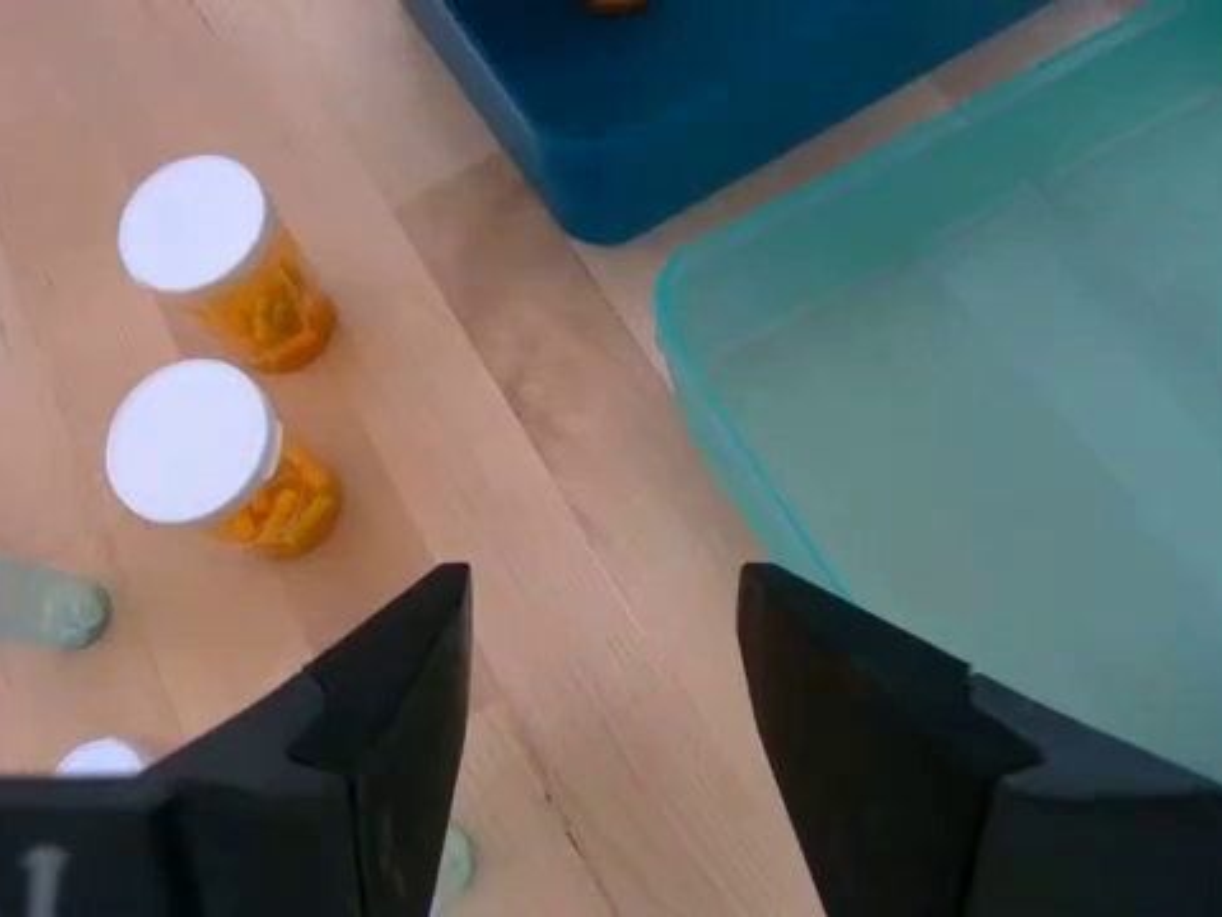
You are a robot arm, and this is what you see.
Q1. With the gripper camera view in mind, would the white cap @ (194, 441) be narrower than 30 mm?
A1. No.

Q2. So in this shot, is the white cap @ (194, 441) right or left of the teal tray @ (1001, 342)?
A2. Left.

